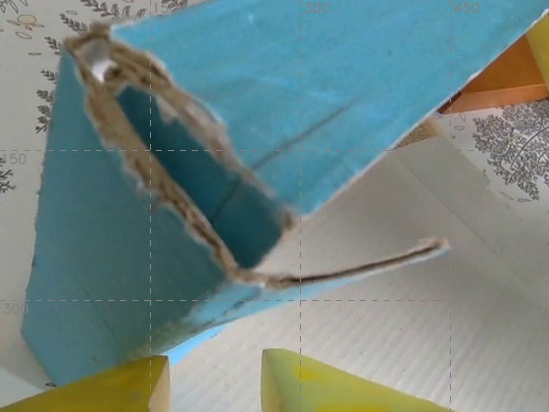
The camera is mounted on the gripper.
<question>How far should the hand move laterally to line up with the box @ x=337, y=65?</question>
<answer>right by 1.4 cm</answer>
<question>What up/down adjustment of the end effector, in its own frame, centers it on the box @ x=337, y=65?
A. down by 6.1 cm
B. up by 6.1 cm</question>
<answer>B.</answer>
